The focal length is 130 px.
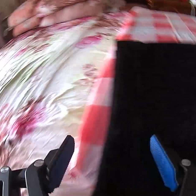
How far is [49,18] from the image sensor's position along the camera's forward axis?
1053 mm

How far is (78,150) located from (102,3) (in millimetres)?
1239

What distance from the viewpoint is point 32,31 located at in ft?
4.283

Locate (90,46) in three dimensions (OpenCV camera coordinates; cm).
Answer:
(-3.9, -24.2, 57.9)

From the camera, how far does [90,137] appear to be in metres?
0.154

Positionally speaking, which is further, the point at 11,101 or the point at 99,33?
the point at 99,33

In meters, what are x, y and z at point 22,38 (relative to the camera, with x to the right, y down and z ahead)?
(-0.913, -0.709, 1.233)

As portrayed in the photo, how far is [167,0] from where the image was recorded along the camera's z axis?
2.457 ft

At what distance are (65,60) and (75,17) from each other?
0.712 meters

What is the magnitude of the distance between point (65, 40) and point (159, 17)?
21.45 inches

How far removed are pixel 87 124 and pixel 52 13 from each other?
127.3 cm

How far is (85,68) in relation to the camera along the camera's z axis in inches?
18.46

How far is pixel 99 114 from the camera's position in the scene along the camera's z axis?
172mm

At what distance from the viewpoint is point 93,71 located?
44.9 centimetres

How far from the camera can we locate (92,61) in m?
0.489

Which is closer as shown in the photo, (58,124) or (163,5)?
(58,124)

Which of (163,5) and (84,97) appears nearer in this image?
(84,97)

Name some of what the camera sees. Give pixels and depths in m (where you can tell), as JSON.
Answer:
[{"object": "bed", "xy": [33, 83], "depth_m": 0.515}, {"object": "black pants", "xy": [186, 113]}]
